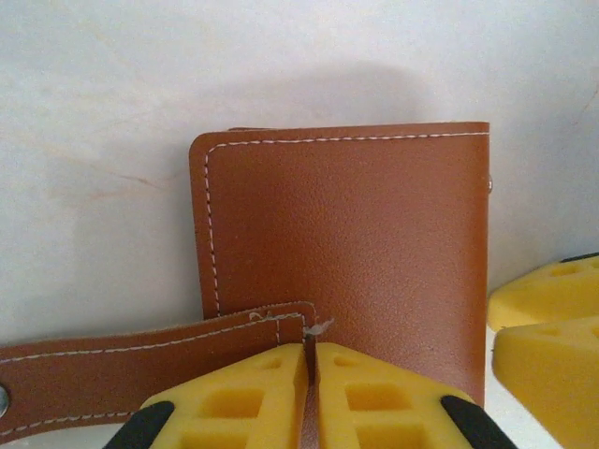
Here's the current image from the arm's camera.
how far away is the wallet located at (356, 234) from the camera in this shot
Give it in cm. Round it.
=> Somewhere near 9 cm.
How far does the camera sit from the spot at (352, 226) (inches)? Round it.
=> 3 in, roughly.
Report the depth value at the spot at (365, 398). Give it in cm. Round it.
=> Close to 7 cm.
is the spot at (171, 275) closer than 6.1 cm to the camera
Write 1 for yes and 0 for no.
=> 0
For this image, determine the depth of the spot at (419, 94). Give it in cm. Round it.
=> It's roughly 12 cm from the lens.
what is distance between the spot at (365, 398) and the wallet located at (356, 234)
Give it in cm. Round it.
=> Just about 4 cm.
